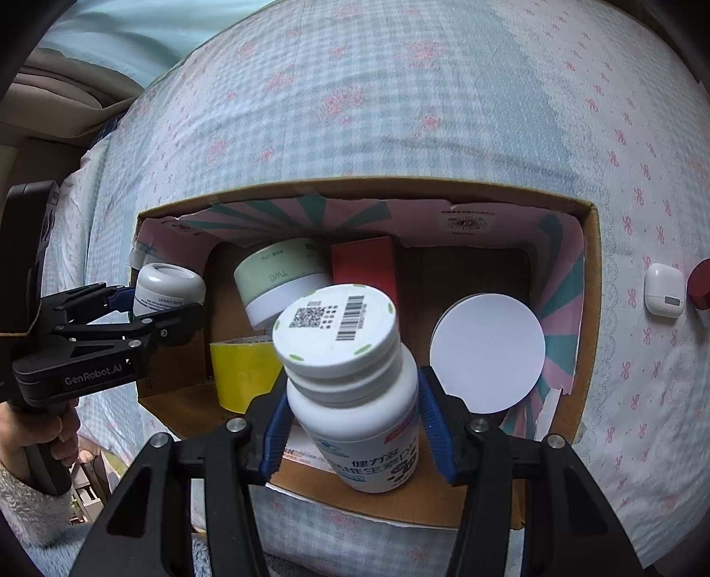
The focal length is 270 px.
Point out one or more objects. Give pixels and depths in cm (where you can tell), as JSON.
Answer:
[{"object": "mask jar", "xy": [168, 289], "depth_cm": 14.5}, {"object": "supplement bottle", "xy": [350, 377], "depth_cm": 7.5}, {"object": "white earbud case", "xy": [663, 289]}]

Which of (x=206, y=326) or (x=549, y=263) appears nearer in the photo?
(x=549, y=263)

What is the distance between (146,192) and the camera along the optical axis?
0.33m

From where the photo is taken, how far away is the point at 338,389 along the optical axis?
0.07 meters

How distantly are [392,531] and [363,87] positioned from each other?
441 mm

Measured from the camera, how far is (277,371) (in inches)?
5.73

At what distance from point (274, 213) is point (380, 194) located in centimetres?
7.6

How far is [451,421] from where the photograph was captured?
7.7 cm

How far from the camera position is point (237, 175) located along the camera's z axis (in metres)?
0.25

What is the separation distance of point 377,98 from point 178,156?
0.31 meters

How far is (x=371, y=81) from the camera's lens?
0.20m

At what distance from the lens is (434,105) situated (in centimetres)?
18.2

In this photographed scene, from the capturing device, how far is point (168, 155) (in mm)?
312

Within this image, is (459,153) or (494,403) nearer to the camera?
(494,403)

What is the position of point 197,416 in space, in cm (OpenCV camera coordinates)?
(-13.1, 9.3, 18.3)

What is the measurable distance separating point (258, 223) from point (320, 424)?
0.494ft

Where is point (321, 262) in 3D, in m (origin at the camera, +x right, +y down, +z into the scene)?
(-0.024, -0.028, 0.184)

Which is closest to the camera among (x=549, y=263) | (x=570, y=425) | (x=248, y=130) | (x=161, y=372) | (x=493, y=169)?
(x=570, y=425)
